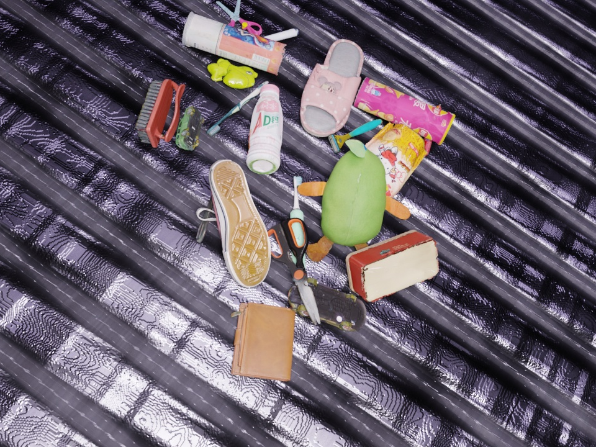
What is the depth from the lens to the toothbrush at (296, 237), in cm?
112.4
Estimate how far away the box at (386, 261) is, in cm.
108.7
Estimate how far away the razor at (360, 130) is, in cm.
123.6
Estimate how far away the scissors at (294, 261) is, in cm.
105.5
